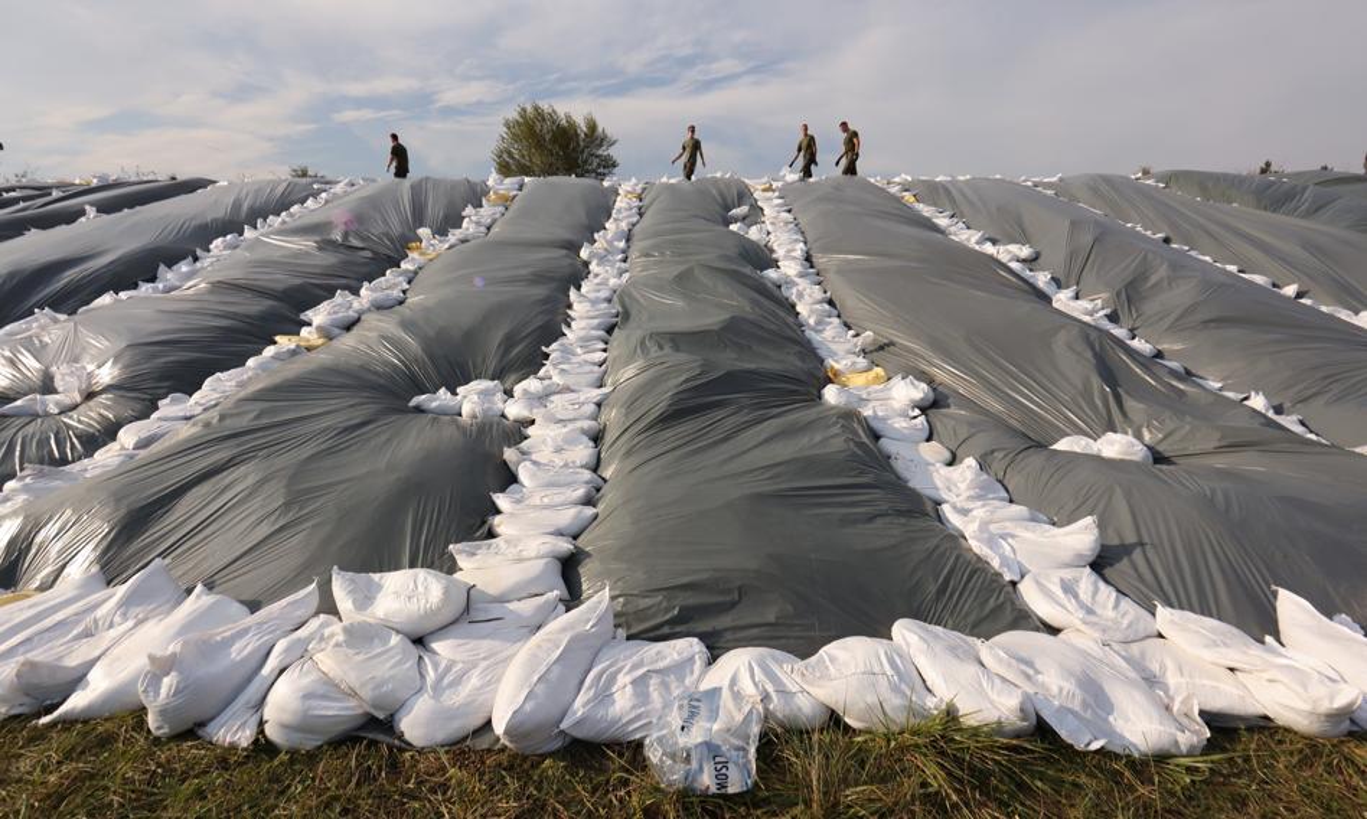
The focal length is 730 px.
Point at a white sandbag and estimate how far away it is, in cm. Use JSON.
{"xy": [1092, 695], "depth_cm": 178.1}
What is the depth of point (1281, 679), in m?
1.781
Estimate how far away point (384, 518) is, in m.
2.298
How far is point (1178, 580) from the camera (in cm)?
211.1
